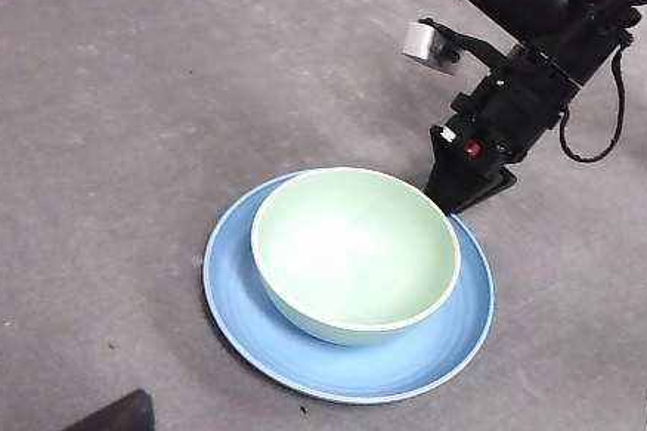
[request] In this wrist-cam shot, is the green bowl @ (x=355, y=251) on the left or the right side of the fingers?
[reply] Left, judging by the image.
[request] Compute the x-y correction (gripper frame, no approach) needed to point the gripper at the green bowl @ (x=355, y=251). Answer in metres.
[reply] In the gripper frame, pointing the fingers straight at the green bowl @ (x=355, y=251) calls for a shift of 0.037 m to the left and 0.108 m down.
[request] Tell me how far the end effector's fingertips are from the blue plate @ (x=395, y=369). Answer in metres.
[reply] Distance is 0.320 m.
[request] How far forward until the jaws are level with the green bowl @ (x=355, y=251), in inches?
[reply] Roughly 14.1 in.
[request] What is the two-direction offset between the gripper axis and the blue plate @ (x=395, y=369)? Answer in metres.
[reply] It's 0.007 m to the left and 0.160 m down in the gripper's frame.
